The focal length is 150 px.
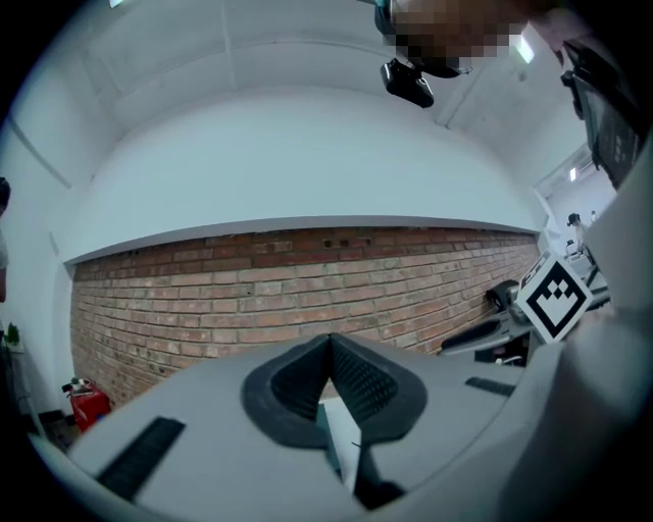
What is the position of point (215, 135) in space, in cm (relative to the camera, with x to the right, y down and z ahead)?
(-66.3, -74.4, 64.0)

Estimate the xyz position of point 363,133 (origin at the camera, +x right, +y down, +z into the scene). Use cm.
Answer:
(22.4, -79.1, 78.5)

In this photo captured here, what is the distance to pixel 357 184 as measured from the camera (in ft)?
2.028

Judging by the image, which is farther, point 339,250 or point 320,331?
point 339,250

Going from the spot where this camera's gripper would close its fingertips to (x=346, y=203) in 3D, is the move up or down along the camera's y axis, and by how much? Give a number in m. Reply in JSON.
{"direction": "up", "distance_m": 0.274}

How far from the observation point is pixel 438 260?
0.716 meters

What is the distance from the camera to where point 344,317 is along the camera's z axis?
571 millimetres

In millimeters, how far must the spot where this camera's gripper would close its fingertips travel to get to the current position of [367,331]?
527

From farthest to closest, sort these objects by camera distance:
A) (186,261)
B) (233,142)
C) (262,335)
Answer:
(233,142)
(186,261)
(262,335)

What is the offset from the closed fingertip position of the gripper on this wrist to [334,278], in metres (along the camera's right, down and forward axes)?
(0.018, 0.023, 0.505)

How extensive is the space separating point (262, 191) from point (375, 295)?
2.026 feet

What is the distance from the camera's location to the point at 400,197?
2.076ft

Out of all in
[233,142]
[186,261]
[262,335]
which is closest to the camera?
[262,335]

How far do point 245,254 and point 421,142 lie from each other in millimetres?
1403

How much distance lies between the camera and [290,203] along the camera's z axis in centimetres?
54.1

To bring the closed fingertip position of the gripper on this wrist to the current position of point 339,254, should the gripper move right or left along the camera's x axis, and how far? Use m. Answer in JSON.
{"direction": "right", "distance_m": 0.041}

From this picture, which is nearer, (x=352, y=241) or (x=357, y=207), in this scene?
(x=357, y=207)

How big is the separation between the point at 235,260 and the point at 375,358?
0.659 m

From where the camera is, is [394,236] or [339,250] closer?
[339,250]

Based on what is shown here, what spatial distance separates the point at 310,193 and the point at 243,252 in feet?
1.210

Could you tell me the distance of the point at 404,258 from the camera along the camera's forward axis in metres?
0.689

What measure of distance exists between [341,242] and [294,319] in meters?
0.375

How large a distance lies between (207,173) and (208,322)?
648mm

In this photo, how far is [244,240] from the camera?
61.7 centimetres

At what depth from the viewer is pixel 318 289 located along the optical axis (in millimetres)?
595

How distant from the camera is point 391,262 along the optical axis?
673 mm

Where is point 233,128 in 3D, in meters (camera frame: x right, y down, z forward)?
(-0.567, -0.790, 0.670)
